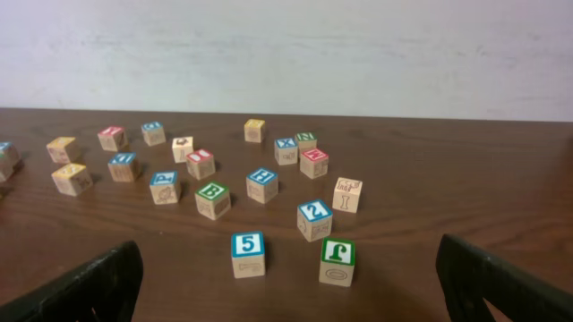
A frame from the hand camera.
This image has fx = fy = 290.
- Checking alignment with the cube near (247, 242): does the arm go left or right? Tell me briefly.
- The lateral correction needed for the cube near (247, 242) is to the left.
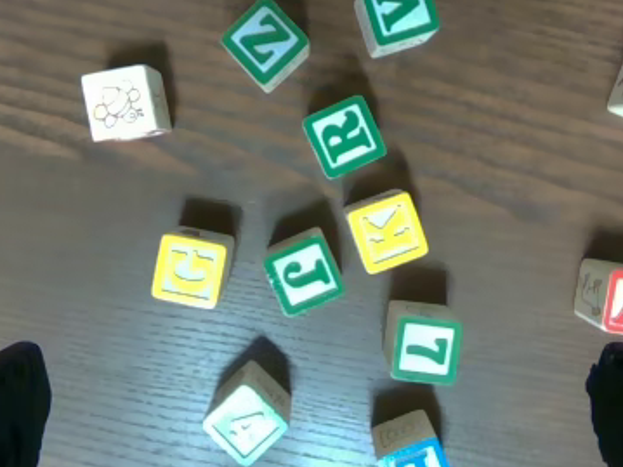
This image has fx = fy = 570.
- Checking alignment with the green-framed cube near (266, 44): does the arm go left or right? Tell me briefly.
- The lateral correction needed for the green-framed cube near (266, 44) is to the left.
